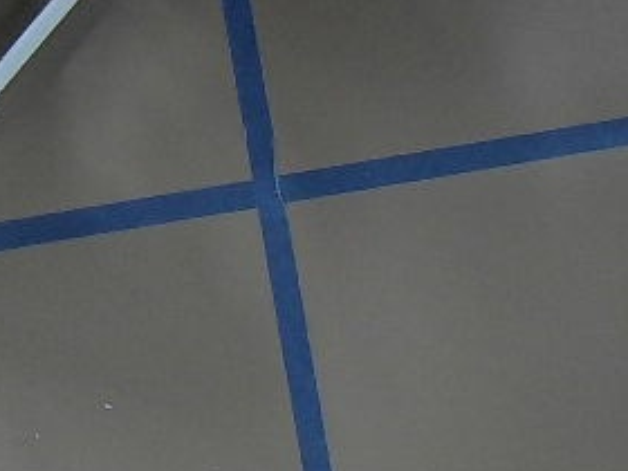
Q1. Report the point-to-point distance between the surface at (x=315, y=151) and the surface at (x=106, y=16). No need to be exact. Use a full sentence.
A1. The segment joining the surface at (x=315, y=151) and the surface at (x=106, y=16) has a length of 3 inches.

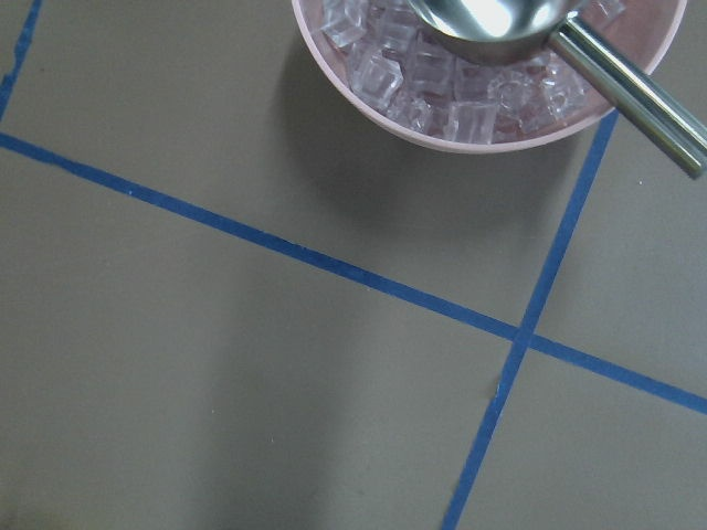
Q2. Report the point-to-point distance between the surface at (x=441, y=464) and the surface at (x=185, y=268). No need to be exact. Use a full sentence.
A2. The segment joining the surface at (x=441, y=464) and the surface at (x=185, y=268) has a length of 9 inches.

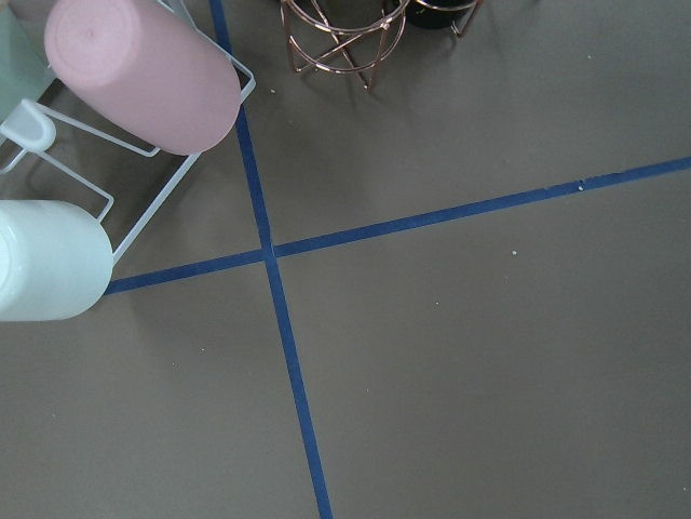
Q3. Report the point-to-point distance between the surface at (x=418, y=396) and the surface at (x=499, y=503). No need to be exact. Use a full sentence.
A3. The segment joining the surface at (x=418, y=396) and the surface at (x=499, y=503) has a length of 4 inches.

